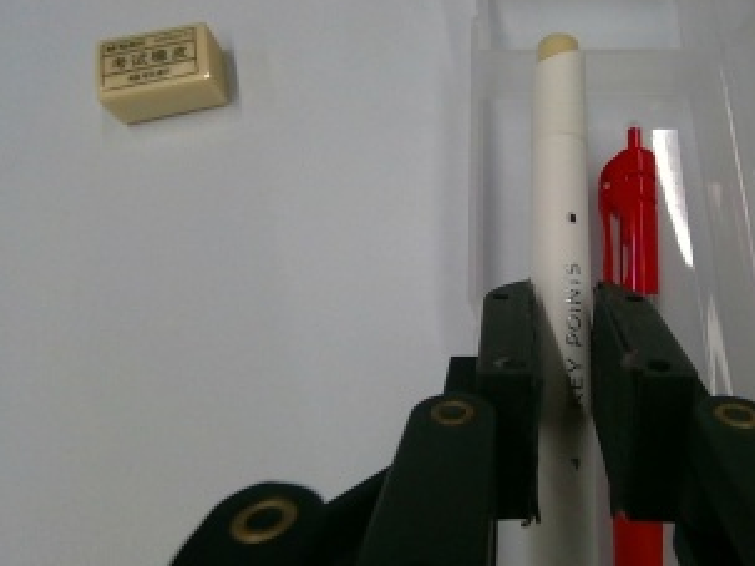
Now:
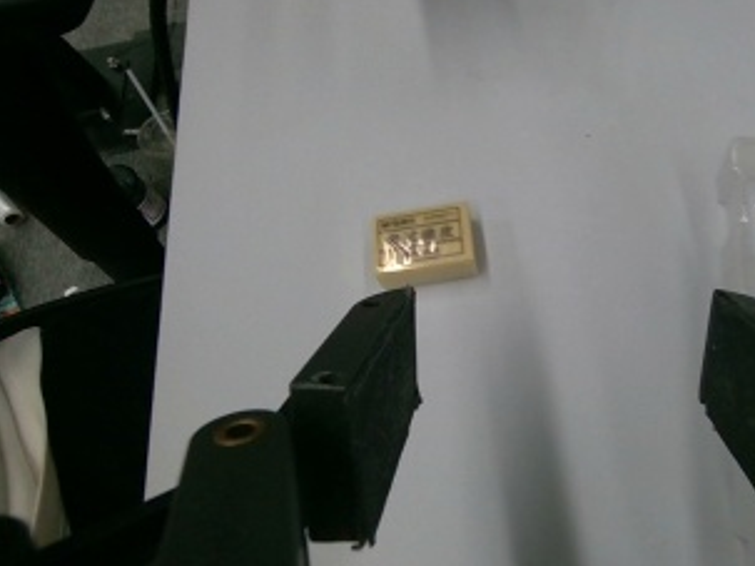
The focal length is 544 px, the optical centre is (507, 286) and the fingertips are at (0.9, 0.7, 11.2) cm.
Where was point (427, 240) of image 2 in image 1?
[158, 62]
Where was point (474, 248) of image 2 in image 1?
[216, 70]
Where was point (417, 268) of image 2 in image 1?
[147, 91]
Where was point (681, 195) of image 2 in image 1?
[440, 14]
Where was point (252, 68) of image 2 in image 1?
out of view
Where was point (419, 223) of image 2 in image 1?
[149, 45]
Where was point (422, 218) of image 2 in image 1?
[152, 41]
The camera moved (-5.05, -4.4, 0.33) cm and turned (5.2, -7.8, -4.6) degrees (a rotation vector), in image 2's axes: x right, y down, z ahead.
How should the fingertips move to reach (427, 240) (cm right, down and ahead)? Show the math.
In image 1: (158, 62)
Lens distortion: small
Without the rotation = (158, 62) rotated by (-5.2, 7.8, 4.6) degrees = (279, 110)
Shift in x = 279 - 427 = -148 px
Pixels from centre = 279 - 507 = -228 px
Depth = (focal length * move right - pixels from centre * move ahead) / shift = (544 * (-5.05) - (-228) * 0.33) / (-148) = (-2747.2 - (-75.24)) / (-148) = -2671.96 / (-148) = 18.1 cm
Right of the camera = (x - centre x) * depth / focal length = (427 - 507) * 18.1 / 544 = -2.7 cm
Down from the camera = (y - centre y) * depth / focal length = (240 - 286) * 18.1 / 544 = -1.5 cm
Offset = (right, down, depth) - fingertips = (-2.7, -1.5, 18.1) - (0.9, 0.7, 11.2) = (-3.6, -2.2, 6.9) cm
Is that point where the fingertips would close? no
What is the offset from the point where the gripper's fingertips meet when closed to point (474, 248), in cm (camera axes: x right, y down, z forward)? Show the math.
In image 1: (216, 70)
Lens distortion: small
Without the rotation = (216, 70) rotated by (-5.2, 7.8, 4.6) degrees = (327, 118)
Shift in x = 327 - 474 = -147 px
Pixels from centre = 327 - 507 = -180 px
Depth = (focal length * move right - pixels from centre * move ahead) / shift = (544 * (-5.05) - (-180) * 0.33) / (-147) = (-2747.2 - (-59.4)) / (-147) = -2687.8 / (-147) = 18.3 cm
Right of the camera = (x - centre x) * depth / focal length = (474 - 507) * 18.3 / 544 = -1.1 cm
Down from the camera = (y - centre y) * depth / focal length = (248 - 286) * 18.3 / 544 = -1.3 cm
Offset = (right, down, depth) - fingertips = (-1.1, -1.3, 18.3) - (0.9, 0.7, 11.2) = (-2.0, -2.0, 7.1) cm
Is that point where the fingertips would close? no
